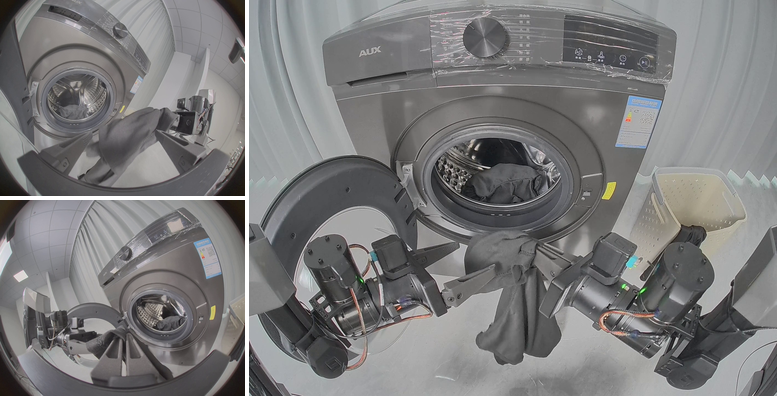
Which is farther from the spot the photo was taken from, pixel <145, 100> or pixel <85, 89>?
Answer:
pixel <145, 100>
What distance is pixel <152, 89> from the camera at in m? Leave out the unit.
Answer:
1.988
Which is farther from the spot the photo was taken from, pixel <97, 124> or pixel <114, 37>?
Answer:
pixel <97, 124>
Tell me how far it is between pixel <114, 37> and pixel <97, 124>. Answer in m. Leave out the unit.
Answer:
0.418
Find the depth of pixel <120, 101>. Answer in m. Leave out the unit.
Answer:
0.389
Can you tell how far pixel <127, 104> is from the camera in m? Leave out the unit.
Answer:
0.432
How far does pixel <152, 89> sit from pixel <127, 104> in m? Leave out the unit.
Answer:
1.825
